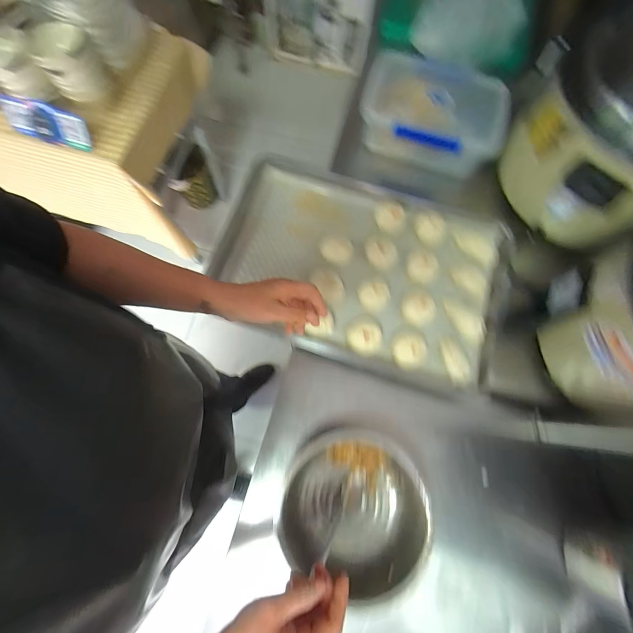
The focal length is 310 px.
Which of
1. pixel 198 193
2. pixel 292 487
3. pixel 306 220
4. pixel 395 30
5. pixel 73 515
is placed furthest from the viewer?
pixel 198 193

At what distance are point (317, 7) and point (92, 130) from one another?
1.525m

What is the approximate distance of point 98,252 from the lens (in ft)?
1.209

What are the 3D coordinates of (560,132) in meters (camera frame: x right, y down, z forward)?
(0.426, -0.321, 0.537)

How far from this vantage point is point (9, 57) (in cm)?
76.3

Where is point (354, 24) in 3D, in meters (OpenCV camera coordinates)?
(0.200, -1.542, 1.625)

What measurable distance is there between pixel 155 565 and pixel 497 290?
0.722m

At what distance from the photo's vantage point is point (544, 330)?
0.589 m

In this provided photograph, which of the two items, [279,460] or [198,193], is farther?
[198,193]

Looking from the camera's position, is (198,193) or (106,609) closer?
(106,609)

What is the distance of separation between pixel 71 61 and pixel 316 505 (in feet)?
3.800

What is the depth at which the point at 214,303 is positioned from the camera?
39.0 centimetres

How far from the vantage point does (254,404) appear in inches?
52.43

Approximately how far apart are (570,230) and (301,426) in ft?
2.143

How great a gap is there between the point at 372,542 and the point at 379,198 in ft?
2.204

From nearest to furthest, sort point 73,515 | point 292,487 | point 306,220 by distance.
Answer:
1. point 73,515
2. point 292,487
3. point 306,220

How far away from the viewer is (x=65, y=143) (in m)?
0.835

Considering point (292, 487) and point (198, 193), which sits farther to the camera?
point (198, 193)

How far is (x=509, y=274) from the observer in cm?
65.5

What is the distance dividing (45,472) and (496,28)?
1139 millimetres

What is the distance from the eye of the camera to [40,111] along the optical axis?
79.2 cm

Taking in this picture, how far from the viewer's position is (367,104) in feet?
2.287

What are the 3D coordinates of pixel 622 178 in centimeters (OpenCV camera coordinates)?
(49.4, -22.2, 49.6)
